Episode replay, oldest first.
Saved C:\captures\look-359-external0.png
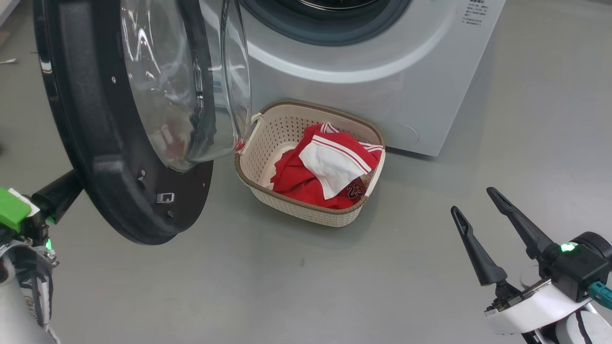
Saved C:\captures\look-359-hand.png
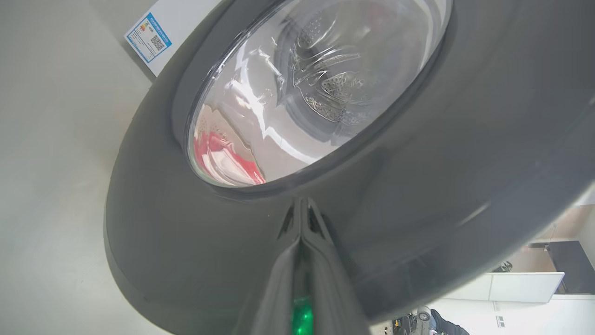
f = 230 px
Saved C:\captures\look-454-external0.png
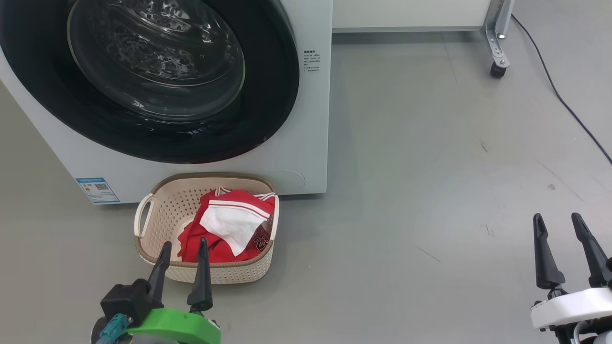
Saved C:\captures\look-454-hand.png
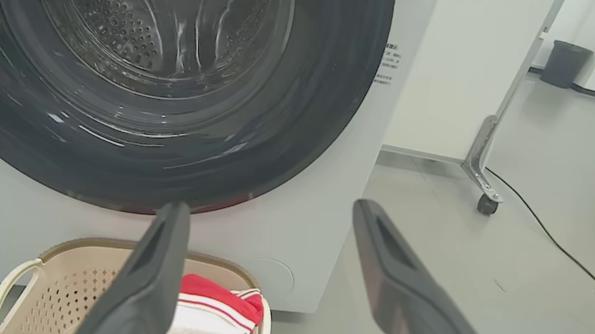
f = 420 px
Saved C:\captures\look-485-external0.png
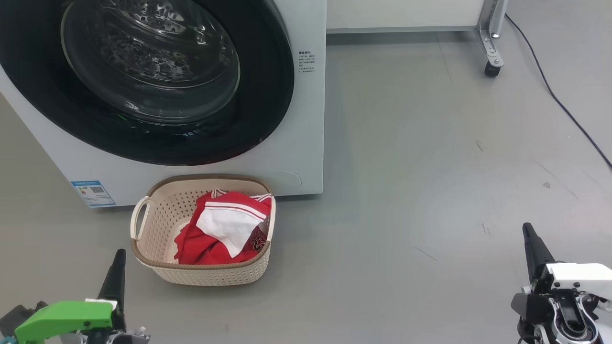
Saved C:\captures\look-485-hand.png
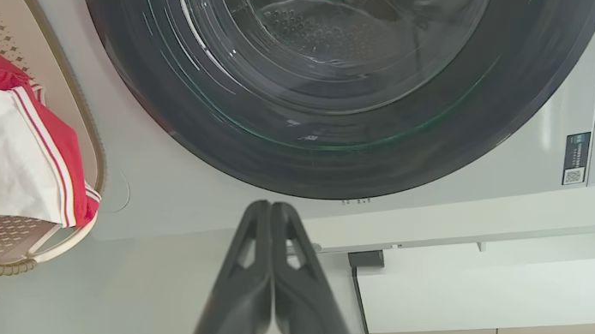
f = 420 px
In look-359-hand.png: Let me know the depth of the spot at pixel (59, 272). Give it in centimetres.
About 32.2 centimetres from the camera.

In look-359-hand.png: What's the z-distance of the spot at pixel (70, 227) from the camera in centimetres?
The spot at pixel (70, 227) sits about 34.7 centimetres away.

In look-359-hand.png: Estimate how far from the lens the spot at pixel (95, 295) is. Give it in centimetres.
Somewhere near 35.8 centimetres.

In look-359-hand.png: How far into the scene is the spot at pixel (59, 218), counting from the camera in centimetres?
It's 33.7 centimetres away.

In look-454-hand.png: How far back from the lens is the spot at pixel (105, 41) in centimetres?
41.5 centimetres, roughly.

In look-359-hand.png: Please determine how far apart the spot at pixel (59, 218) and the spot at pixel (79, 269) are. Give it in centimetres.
Just about 8.6 centimetres.

